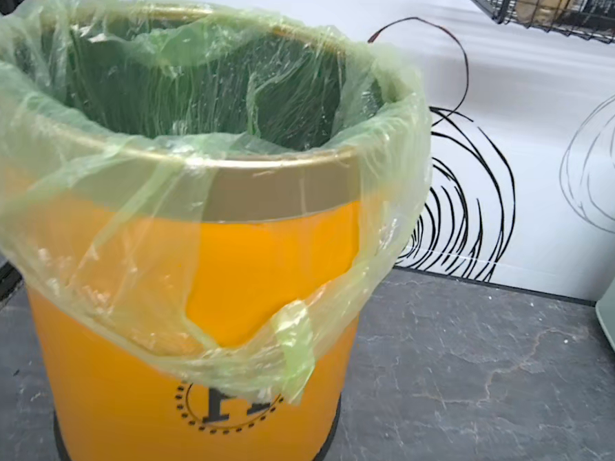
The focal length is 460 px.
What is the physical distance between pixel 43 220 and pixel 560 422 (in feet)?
1.486

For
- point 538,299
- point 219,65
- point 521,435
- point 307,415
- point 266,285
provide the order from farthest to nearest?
point 538,299, point 521,435, point 219,65, point 307,415, point 266,285

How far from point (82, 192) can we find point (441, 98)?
0.425 metres

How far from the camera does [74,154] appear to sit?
17.0 centimetres

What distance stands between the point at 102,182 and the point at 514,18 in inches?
9.87

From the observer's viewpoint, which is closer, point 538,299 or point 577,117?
point 577,117

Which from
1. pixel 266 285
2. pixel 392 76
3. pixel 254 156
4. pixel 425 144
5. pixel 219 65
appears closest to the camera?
pixel 254 156

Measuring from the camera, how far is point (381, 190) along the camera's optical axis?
0.216 metres

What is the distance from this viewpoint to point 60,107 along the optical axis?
7.12 inches

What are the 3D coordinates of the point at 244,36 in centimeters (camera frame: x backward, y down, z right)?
(-34.4, -13.5, -4.5)

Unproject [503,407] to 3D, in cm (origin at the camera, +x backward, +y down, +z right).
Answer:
(-43.1, 15.7, 18.7)

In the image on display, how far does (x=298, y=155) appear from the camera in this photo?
0.611ft

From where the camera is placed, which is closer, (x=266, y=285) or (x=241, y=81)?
(x=266, y=285)

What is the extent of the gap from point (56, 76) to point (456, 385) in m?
0.406

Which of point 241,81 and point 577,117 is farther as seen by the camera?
point 577,117

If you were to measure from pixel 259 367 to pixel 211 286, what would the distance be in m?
0.043

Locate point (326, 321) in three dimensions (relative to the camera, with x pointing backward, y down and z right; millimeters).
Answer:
(-224, 41, 10)

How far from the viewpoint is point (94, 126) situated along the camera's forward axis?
175 millimetres

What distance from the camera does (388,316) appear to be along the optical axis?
0.506 meters

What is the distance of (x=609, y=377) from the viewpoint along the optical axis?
479 mm

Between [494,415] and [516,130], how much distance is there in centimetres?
29.0

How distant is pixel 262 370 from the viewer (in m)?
0.215

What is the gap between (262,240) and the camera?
0.636ft
